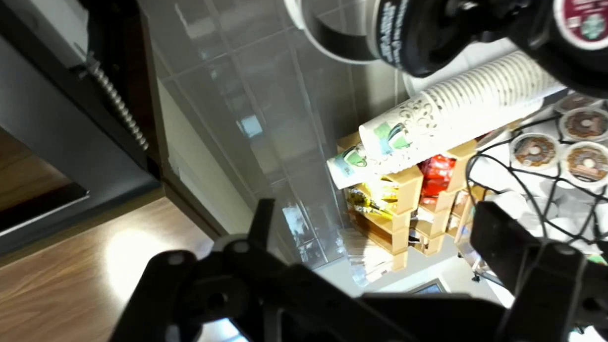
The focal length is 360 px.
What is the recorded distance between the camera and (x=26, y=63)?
21.1cm

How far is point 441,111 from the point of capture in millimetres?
573

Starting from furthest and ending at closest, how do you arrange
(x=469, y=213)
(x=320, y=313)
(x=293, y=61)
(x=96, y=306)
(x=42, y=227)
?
(x=469, y=213)
(x=293, y=61)
(x=96, y=306)
(x=42, y=227)
(x=320, y=313)

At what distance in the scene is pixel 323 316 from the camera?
79mm

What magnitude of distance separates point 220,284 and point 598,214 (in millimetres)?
451

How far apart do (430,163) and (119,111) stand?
2.198ft

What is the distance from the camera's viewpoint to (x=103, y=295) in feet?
1.332

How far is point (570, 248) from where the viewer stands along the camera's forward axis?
4.52 inches

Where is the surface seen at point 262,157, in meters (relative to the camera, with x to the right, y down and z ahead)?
(-0.099, -0.033, 0.865)

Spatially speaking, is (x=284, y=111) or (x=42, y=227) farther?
(x=284, y=111)

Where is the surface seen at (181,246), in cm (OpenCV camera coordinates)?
(-13.0, 8.0, 38.7)

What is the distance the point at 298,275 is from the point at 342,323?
0.069 feet

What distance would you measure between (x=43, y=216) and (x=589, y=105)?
56.6cm

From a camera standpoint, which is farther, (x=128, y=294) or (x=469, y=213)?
(x=469, y=213)

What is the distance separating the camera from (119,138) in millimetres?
278

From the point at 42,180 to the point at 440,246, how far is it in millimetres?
1197

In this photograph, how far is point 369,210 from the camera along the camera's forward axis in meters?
1.037

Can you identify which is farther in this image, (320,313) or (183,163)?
(183,163)

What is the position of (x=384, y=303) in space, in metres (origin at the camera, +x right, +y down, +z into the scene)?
(0.020, 0.034, 0.092)

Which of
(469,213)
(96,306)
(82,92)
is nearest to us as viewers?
(82,92)

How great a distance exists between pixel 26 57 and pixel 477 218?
0.255 metres

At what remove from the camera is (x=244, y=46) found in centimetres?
63.1

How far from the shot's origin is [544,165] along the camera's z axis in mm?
395
